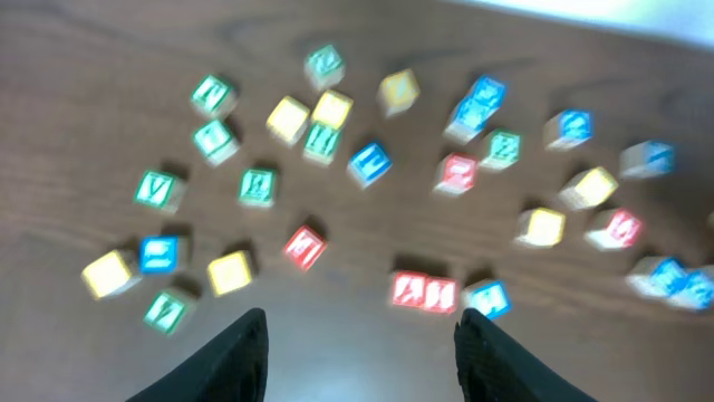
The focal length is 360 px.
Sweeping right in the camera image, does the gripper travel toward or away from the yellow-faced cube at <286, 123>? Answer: away from
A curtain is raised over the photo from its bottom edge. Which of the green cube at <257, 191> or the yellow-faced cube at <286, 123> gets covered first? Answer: the green cube
